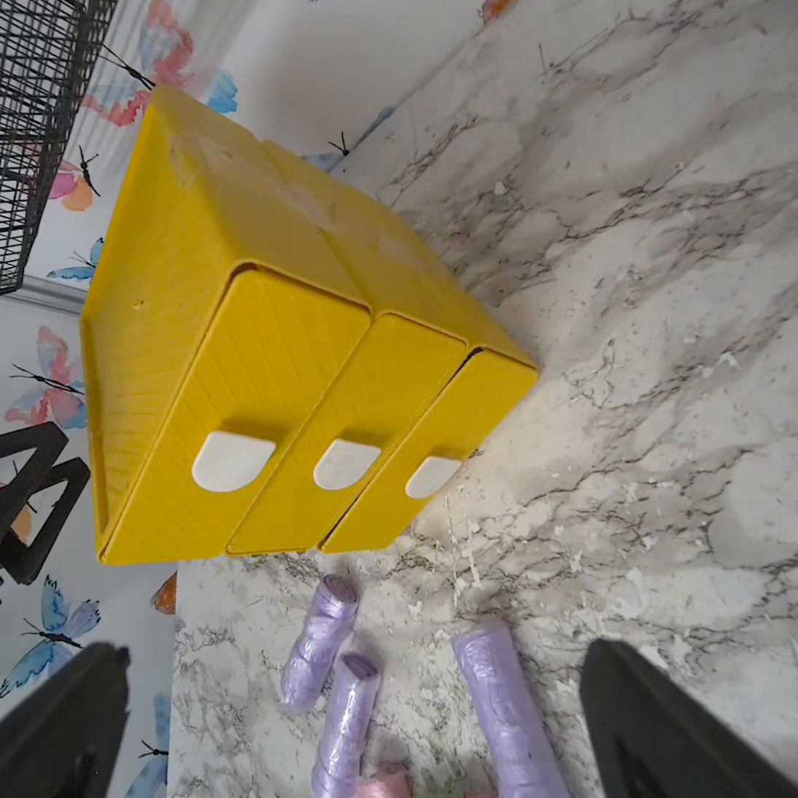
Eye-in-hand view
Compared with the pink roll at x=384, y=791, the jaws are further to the left in the image.
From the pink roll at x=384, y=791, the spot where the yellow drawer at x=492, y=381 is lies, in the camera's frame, 6.3 cm to the right, 27.0 cm up and 4.2 cm back.
